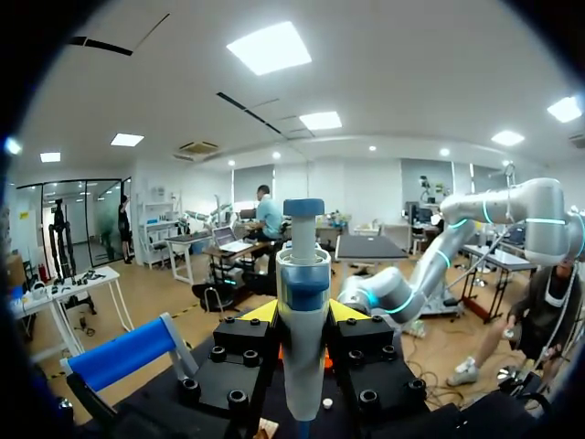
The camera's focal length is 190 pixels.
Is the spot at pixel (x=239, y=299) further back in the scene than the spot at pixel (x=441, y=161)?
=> No.
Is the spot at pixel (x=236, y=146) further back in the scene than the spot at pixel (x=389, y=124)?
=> Yes.
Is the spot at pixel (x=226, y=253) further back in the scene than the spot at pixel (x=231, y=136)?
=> No.
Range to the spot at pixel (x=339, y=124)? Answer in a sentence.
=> The camera is separated from the spot at pixel (x=339, y=124) by 2.89 m.
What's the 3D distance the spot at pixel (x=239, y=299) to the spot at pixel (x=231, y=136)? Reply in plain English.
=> Straight-line distance, the spot at pixel (x=239, y=299) to the spot at pixel (x=231, y=136): 2.94 m.
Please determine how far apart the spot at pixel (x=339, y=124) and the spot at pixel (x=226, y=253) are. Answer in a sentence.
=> Measured point to point, the spot at pixel (x=339, y=124) and the spot at pixel (x=226, y=253) are 2.64 m apart.
